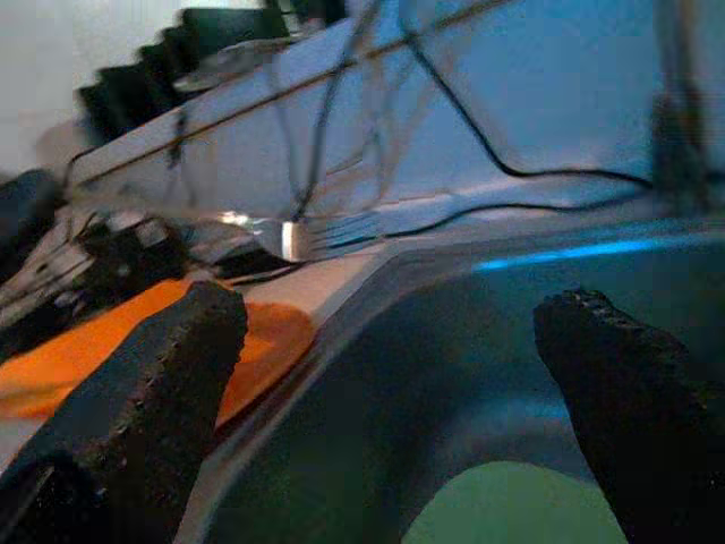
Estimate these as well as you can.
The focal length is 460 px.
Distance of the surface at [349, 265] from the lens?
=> About 0.512 m
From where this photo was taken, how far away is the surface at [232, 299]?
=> About 0.095 m
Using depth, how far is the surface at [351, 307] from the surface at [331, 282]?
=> About 0.077 m
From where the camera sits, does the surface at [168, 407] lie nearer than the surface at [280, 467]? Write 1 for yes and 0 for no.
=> 1
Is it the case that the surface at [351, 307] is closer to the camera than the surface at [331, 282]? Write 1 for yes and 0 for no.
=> 1
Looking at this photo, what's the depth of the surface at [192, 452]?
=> About 0.074 m
